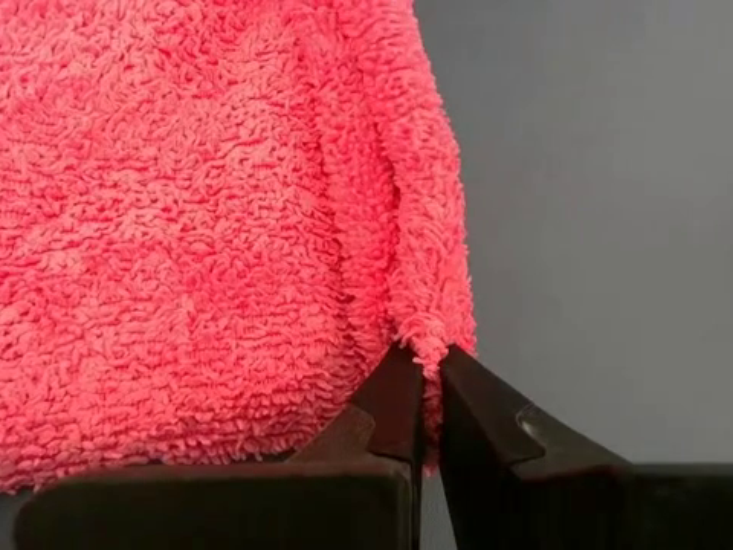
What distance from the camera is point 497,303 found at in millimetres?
124

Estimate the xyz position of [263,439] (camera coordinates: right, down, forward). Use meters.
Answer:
(-0.021, 0.033, 0.100)

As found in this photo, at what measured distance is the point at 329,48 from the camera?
0.121m

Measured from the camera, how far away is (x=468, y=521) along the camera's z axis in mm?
74

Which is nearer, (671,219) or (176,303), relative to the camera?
(176,303)

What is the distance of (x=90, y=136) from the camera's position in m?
0.105

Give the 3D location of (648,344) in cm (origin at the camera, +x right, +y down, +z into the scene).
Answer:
(8.0, 2.0, 13.8)

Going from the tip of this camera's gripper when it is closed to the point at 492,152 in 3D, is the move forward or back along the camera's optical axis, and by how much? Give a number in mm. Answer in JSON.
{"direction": "forward", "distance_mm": 28}

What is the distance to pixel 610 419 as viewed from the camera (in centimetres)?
12.7

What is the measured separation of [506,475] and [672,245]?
0.128 m

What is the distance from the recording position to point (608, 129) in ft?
0.512

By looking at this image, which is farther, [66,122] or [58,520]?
[66,122]

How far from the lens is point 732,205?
16.8 cm

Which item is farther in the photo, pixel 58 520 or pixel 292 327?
pixel 292 327

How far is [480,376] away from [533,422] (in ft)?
0.058

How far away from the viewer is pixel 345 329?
0.355 ft

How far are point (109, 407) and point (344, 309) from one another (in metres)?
0.049

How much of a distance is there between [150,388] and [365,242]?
52mm

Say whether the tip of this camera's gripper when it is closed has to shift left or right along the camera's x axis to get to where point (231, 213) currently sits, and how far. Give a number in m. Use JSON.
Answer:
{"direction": "left", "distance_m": 0.042}

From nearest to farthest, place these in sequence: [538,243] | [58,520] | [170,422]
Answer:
[58,520] → [170,422] → [538,243]

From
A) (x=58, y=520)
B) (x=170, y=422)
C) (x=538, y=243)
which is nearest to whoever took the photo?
(x=58, y=520)

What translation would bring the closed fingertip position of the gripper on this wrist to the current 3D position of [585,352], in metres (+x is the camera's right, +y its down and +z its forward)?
(0.045, 0.000, 0.021)

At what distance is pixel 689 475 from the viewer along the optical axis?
0.112ft

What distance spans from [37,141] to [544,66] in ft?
0.455

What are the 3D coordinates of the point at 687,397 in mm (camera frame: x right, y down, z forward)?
(92, 35, 138)

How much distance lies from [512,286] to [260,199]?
0.067m

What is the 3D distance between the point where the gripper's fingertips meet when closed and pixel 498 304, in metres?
0.028
